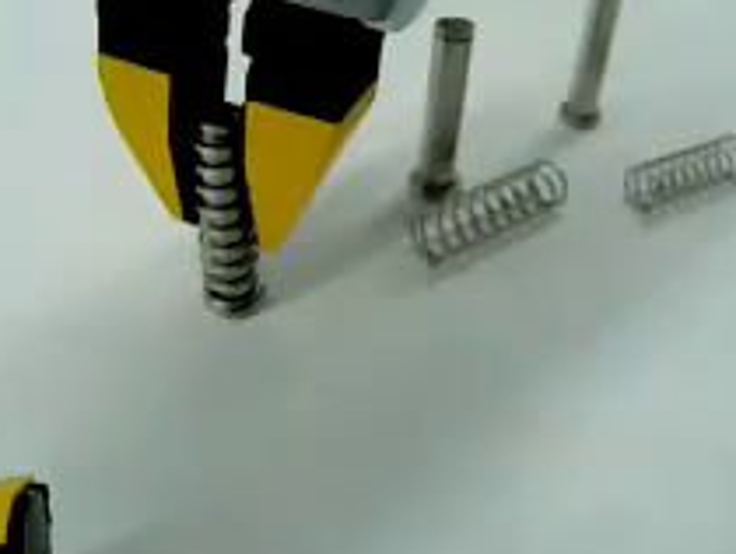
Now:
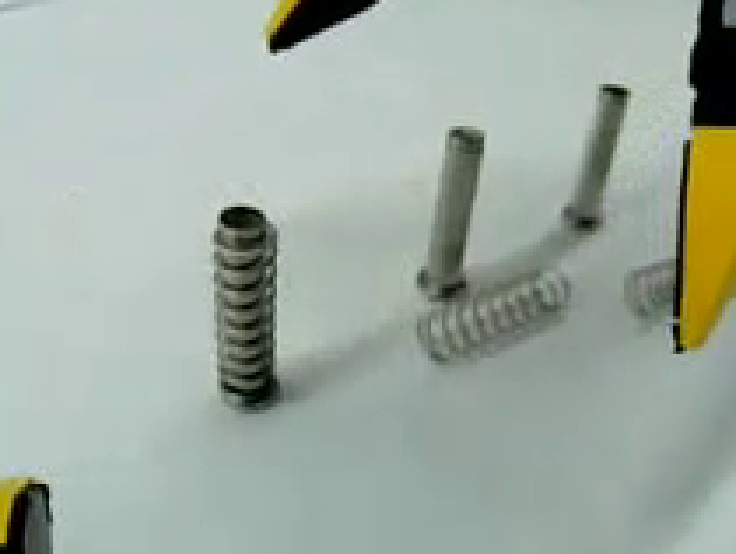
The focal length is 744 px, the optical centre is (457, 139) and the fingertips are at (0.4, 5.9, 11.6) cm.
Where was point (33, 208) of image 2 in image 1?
[16, 133]
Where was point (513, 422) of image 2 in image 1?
[510, 324]
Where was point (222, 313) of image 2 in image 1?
[203, 216]
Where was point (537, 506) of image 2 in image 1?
[537, 413]
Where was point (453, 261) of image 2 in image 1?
[444, 158]
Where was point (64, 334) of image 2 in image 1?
[49, 257]
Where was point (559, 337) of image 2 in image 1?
[557, 236]
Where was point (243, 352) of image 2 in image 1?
[226, 255]
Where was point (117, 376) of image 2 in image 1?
[102, 295]
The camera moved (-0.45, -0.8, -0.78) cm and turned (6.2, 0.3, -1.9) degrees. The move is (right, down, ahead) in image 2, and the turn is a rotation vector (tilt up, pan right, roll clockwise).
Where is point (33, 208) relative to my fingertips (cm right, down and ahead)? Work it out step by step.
Same point in image 1: (16, 133)
Lens distortion: too large to triangulate
Depth by eye: about 24.6 cm
Right of the camera: about -15.9 cm
Down from the camera: about 2.6 cm
From the fingertips = (right, down, depth) - fingertips = (-15.9, 2.6, 24.6) - (0.4, 5.9, 11.6) = (-16.3, -3.3, 13.0) cm
Between the fingers? no
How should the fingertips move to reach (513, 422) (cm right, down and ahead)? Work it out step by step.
Same point in image 1: (510, 324)
Lens distortion: too large to triangulate
Depth by eye: about 20.1 cm
Right of the camera: about 1.6 cm
Down from the camera: about 8.1 cm
From the fingertips = (right, down, depth) - fingertips = (1.6, 8.1, 20.1) - (0.4, 5.9, 11.6) = (1.2, 2.2, 8.5) cm
Between the fingers? no
